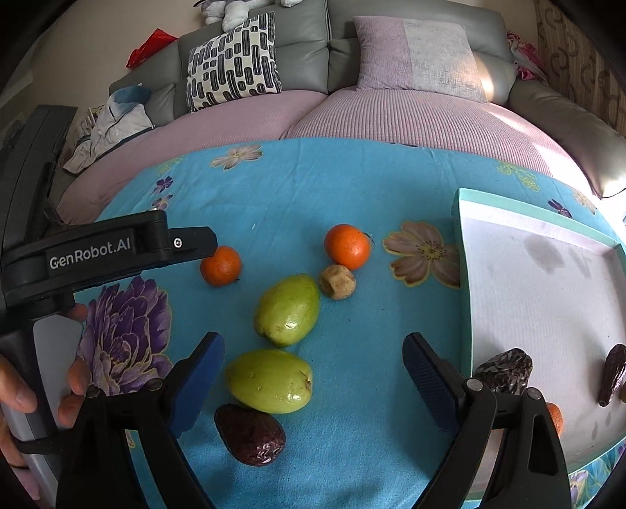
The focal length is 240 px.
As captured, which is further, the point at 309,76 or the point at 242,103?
the point at 309,76

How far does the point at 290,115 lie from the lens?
0.527 meters

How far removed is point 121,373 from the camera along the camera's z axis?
0.145 meters

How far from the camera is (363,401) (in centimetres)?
12.4

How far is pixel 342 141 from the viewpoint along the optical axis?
31.4cm

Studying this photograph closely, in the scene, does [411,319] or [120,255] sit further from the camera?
[411,319]

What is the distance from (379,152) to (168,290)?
296 millimetres

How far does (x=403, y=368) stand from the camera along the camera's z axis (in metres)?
0.131

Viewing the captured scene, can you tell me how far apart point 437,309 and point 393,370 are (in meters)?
0.055

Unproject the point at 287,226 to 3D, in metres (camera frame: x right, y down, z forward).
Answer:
(-0.023, -0.041, 0.222)

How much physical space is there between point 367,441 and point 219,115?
77.0 cm

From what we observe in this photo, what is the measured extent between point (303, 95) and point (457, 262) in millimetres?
770

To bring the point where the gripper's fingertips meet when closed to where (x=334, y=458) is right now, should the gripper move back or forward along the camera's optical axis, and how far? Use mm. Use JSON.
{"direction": "back", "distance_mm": 25}

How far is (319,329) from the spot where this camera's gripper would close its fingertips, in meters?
0.028

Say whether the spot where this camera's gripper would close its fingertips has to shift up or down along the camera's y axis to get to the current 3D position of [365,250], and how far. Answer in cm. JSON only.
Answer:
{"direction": "up", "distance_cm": 5.0}

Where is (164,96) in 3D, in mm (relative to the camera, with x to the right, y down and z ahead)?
(-761, -894, 818)

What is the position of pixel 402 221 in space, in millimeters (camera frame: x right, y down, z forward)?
(83, -45, 208)

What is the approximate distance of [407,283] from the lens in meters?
0.169

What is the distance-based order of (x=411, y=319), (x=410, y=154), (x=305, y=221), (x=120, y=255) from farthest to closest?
(x=410, y=154)
(x=305, y=221)
(x=411, y=319)
(x=120, y=255)

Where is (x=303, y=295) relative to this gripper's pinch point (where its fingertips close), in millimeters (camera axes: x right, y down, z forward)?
(-6, -21, 14)

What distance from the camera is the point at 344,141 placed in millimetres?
311

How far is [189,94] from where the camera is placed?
2.100 feet

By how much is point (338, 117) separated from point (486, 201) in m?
0.341

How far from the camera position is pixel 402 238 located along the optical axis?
196 mm

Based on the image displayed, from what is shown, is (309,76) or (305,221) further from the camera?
(309,76)

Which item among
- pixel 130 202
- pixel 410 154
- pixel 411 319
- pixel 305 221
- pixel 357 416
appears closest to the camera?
pixel 357 416

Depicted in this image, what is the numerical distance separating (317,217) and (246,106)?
1.916 feet
